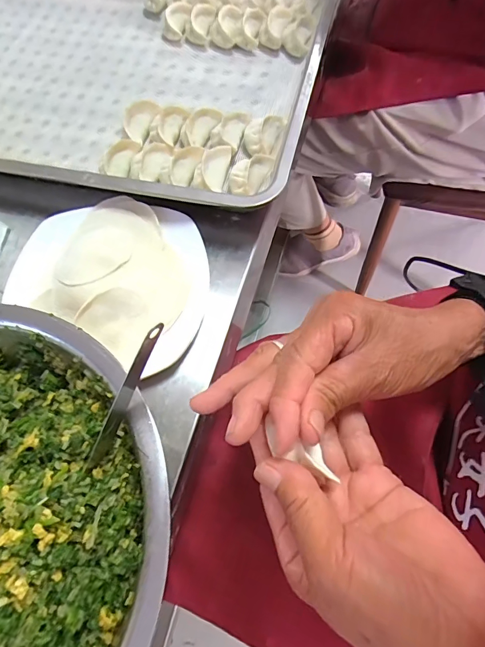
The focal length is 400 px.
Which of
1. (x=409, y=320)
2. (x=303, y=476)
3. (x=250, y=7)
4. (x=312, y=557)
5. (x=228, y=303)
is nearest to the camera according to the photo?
(x=312, y=557)

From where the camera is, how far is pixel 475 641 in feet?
0.51

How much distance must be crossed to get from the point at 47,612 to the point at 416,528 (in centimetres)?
20.4

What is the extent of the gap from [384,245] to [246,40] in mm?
728

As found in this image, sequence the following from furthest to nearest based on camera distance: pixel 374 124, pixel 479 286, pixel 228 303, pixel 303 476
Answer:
pixel 374 124, pixel 228 303, pixel 479 286, pixel 303 476

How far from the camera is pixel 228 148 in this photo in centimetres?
39.2

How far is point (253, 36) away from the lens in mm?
463

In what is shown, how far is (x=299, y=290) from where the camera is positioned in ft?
3.38

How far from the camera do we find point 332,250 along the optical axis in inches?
38.16

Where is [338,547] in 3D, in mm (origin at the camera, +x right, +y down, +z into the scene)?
(42, 99, 176)

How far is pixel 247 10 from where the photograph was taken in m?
0.45

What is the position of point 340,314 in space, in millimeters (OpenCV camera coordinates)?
(54, -5, 216)

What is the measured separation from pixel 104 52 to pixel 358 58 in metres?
0.34

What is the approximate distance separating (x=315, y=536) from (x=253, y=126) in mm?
372

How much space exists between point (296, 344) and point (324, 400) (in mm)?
33

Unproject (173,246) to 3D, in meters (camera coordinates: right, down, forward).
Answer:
(-0.065, -0.071, 0.370)

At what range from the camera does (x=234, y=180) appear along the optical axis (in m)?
0.38

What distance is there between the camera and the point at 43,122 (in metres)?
0.45

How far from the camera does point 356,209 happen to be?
104.1 centimetres

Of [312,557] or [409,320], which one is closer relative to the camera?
[312,557]

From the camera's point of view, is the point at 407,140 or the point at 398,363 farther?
the point at 407,140

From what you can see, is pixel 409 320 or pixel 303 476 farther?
pixel 409 320

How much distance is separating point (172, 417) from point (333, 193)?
897 millimetres
